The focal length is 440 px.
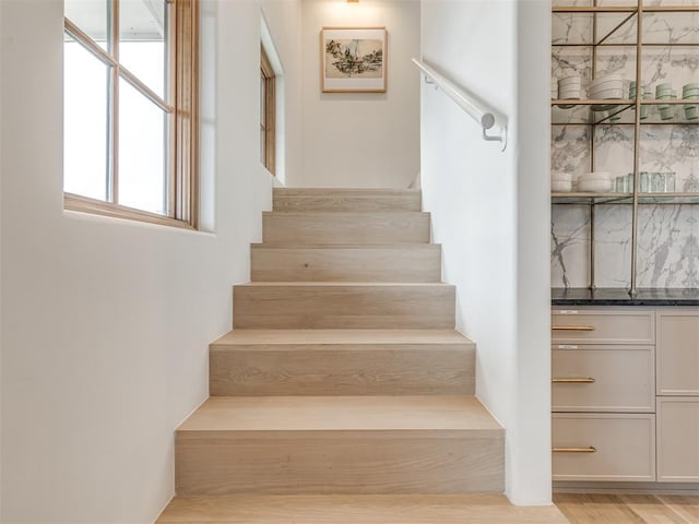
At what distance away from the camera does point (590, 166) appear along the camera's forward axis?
249 cm

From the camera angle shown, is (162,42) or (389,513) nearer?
(389,513)

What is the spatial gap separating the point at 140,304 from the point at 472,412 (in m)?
1.06

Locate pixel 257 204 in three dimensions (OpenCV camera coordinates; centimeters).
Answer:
(-53, -33, 252)

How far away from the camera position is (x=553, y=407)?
1938mm

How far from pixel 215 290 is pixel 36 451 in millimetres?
993

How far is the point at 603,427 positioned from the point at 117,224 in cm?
205

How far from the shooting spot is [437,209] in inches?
94.0

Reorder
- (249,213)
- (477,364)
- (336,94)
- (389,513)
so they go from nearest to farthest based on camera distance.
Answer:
1. (389,513)
2. (477,364)
3. (249,213)
4. (336,94)

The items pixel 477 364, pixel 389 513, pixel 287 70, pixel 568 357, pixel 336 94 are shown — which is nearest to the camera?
pixel 389 513

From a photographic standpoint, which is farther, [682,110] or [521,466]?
[682,110]

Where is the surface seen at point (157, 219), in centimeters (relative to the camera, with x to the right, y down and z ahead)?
(-61, -13, 141)

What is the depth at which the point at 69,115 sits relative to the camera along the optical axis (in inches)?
38.6

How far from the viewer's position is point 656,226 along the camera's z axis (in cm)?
248

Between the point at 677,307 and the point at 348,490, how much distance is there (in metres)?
1.64

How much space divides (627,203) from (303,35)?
3599 millimetres

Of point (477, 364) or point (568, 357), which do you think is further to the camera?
point (568, 357)

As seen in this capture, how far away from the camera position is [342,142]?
4.62 meters

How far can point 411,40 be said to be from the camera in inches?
182

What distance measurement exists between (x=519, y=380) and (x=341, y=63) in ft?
13.7

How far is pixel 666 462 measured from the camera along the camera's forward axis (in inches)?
75.9

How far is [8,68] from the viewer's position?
692 millimetres

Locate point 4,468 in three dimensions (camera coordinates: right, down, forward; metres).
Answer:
(-0.54, 0.32, 0.69)
